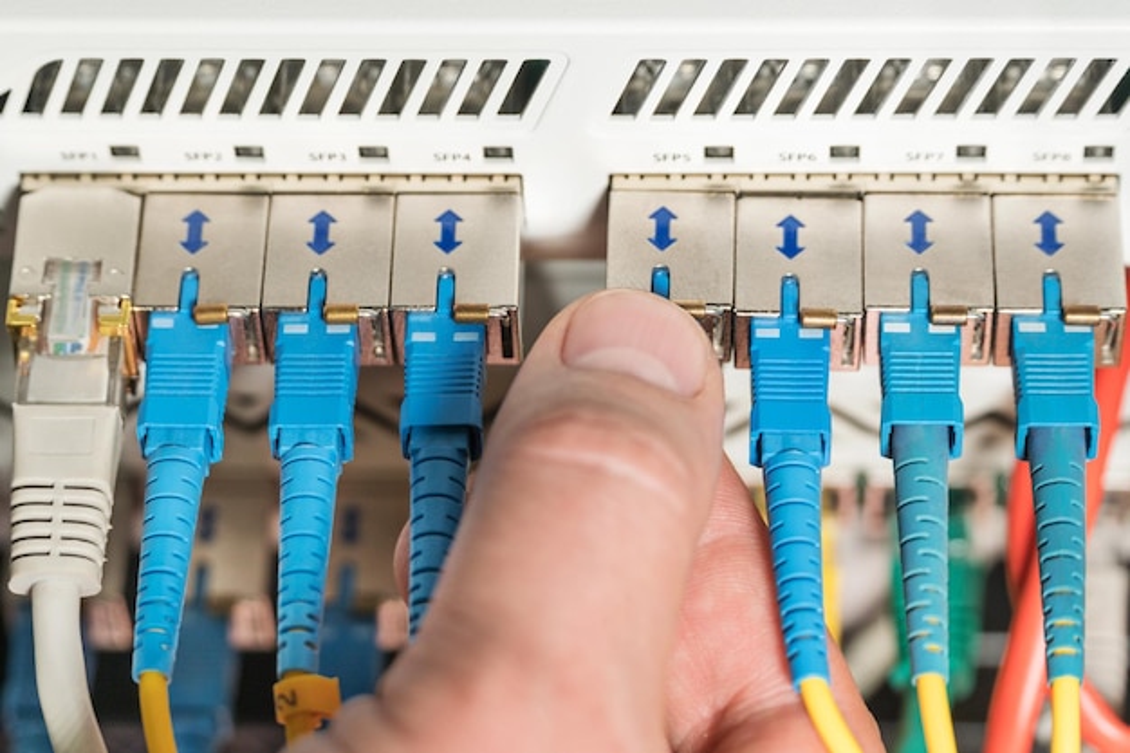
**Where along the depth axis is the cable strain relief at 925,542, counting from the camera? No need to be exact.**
About 27 centimetres from the camera.

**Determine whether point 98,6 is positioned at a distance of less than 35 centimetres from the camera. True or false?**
True.

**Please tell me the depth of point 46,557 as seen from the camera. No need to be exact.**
The camera is 28 centimetres from point 46,557.

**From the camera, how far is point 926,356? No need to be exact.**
About 29 centimetres.

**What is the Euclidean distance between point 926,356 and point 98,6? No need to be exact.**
roughly 10 centimetres

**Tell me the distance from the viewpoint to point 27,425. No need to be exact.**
Its depth is about 29 centimetres.

